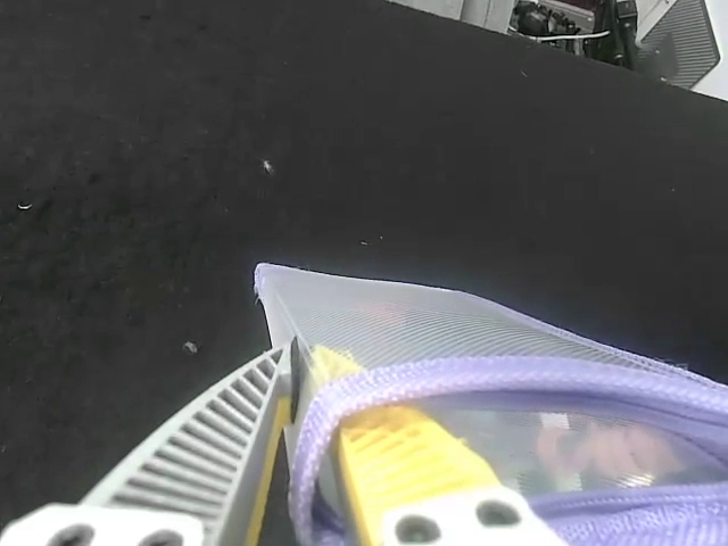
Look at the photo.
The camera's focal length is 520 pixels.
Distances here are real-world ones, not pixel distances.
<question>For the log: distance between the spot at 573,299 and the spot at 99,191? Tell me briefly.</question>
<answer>Just about 29.6 cm.</answer>
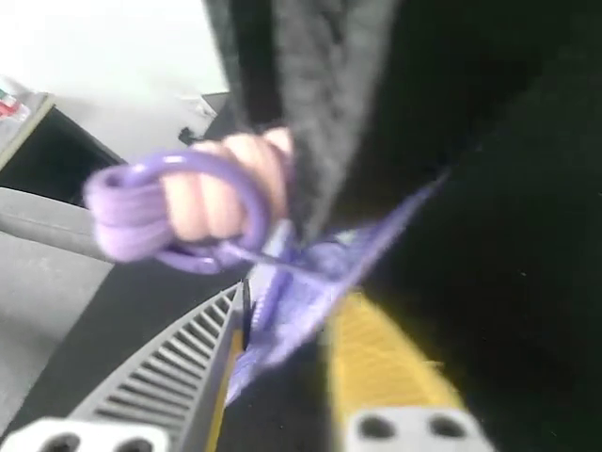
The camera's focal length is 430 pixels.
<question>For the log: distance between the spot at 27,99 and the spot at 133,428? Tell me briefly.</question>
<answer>Just about 166.3 cm.</answer>
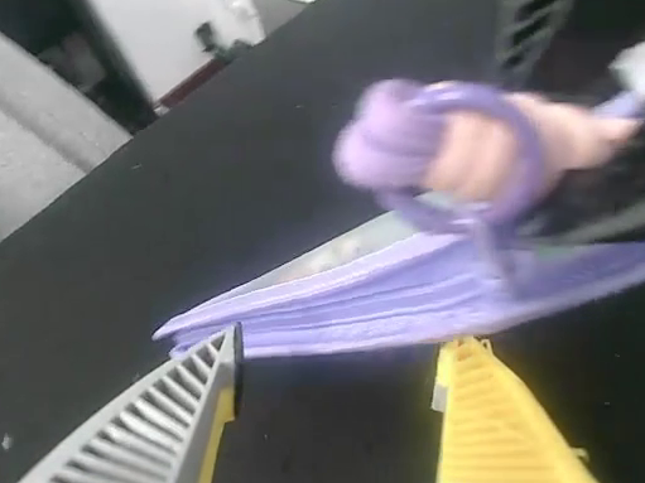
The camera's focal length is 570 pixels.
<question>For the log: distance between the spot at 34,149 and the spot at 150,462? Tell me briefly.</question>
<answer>Just about 53.4 cm.</answer>
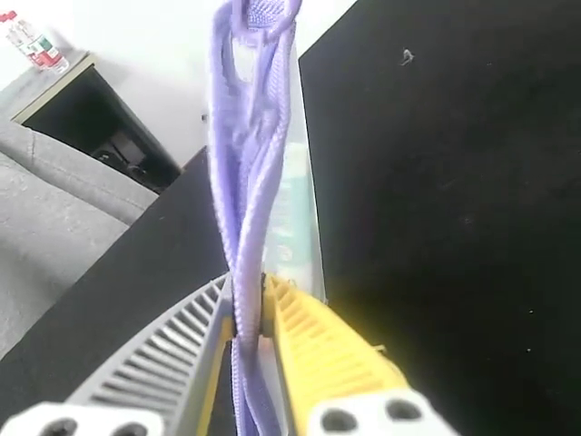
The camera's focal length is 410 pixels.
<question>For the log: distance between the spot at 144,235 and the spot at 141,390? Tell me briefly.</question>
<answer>Just about 41.9 cm.</answer>
